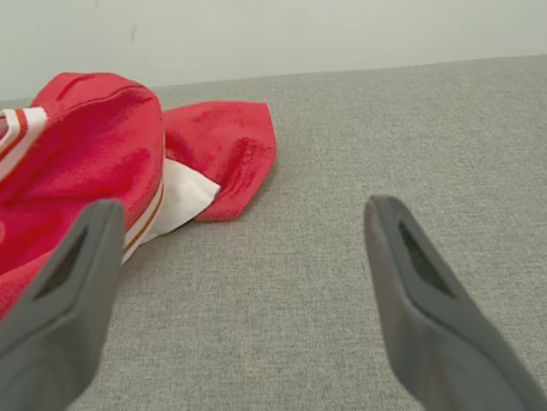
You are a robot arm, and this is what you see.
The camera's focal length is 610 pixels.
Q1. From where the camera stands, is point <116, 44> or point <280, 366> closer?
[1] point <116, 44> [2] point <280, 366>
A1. 2

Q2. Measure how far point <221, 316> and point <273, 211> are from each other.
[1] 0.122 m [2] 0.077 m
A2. 2

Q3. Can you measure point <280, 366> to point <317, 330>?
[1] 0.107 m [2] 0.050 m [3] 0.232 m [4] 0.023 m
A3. 4

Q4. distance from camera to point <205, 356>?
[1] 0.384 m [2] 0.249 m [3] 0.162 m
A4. 2

